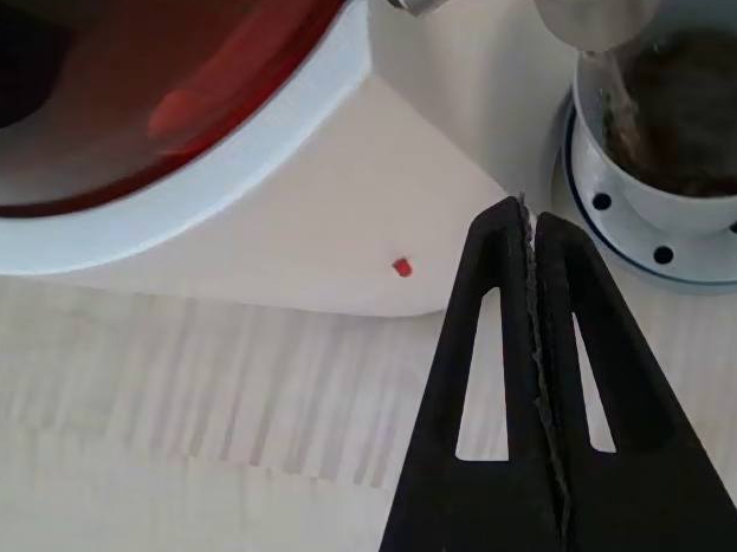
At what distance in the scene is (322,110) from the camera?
0.158 metres

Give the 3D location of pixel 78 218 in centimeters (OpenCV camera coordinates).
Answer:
(-6.3, -1.3, 17.6)

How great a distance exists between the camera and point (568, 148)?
0.325 meters

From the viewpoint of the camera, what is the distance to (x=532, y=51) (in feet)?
0.928

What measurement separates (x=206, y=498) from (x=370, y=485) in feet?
0.319

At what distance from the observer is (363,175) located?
0.190 meters

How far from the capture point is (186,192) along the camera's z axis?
16.7 cm

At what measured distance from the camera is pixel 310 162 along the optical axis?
6.62 inches

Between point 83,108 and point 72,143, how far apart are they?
0.011m

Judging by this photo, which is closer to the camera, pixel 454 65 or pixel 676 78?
pixel 454 65

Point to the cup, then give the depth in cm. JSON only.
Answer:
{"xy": [724, 78], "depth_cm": 24.6}

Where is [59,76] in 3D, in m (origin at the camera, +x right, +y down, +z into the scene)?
(-0.052, -0.034, 0.135)

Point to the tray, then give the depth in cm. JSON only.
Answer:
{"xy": [721, 242], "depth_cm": 29.8}

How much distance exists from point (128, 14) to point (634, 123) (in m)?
0.169

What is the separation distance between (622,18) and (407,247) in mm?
122

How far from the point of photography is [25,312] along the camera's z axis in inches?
19.49

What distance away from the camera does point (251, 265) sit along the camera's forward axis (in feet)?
0.690

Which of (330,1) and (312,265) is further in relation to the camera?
(312,265)

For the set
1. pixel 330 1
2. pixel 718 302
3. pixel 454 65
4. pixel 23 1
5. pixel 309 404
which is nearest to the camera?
pixel 23 1
